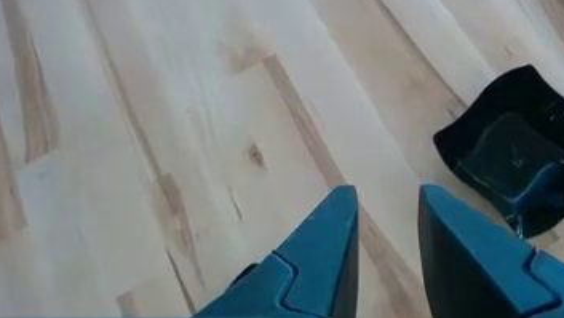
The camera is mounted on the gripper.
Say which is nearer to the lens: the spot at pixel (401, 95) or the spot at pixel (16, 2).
spot at pixel (401, 95)
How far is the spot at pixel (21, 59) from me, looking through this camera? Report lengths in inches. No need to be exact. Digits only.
18
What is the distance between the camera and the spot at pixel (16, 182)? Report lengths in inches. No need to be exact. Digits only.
17
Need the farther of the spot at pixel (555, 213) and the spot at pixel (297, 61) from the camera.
spot at pixel (297, 61)
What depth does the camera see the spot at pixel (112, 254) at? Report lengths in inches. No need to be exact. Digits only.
15
